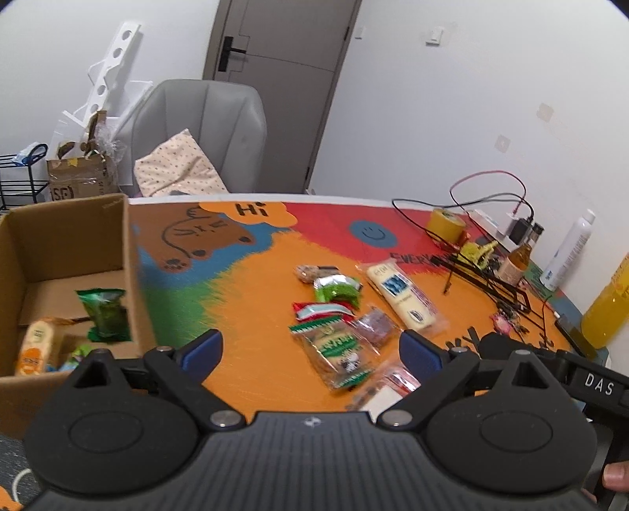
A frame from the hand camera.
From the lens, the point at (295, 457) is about 5 cm away.
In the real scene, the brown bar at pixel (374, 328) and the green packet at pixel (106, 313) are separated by 27 cm, point to point.
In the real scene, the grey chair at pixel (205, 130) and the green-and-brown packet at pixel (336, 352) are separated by 95 cm, point to point.
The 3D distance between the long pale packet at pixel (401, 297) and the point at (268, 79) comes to 178 cm.
